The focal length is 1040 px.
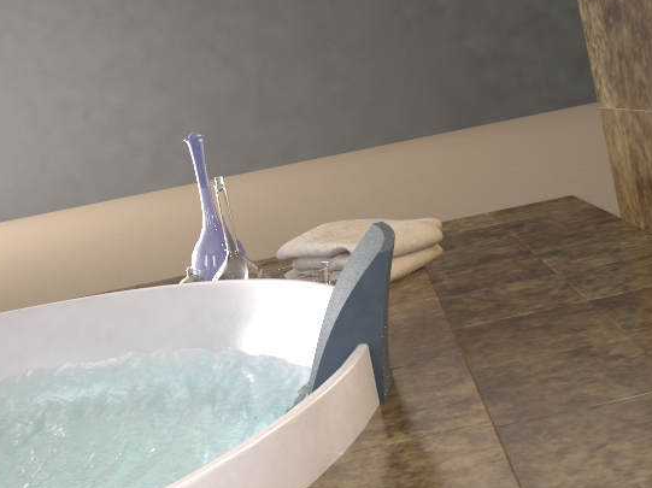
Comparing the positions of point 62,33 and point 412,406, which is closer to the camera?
point 412,406

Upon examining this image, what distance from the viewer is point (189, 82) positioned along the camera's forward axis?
9556 millimetres

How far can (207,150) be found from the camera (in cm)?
964

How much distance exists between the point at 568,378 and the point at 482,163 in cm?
421

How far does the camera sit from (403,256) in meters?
2.44

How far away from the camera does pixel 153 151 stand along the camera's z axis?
9.65 m

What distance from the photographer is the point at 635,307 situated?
219 cm

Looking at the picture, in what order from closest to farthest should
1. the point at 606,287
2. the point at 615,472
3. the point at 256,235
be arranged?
1. the point at 615,472
2. the point at 606,287
3. the point at 256,235

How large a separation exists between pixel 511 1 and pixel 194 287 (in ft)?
25.0

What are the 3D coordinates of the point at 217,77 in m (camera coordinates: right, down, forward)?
(-1.00, -1.52, 9.54)

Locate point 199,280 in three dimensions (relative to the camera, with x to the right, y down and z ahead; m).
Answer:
(-0.29, 0.08, 2.46)

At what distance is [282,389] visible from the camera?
1.85 m

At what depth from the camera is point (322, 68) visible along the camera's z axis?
9.51m

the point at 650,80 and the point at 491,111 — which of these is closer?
the point at 650,80

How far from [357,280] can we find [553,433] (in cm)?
37

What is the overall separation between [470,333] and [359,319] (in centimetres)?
82

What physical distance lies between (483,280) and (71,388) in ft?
3.61

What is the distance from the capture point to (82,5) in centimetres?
947

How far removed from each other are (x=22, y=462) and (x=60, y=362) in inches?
26.8

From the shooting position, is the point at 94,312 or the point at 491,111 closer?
the point at 94,312

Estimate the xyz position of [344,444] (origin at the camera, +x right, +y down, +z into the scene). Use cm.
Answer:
(2, 24, 136)

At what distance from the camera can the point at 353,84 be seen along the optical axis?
953 cm

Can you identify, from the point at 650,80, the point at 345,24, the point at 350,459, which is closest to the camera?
the point at 350,459
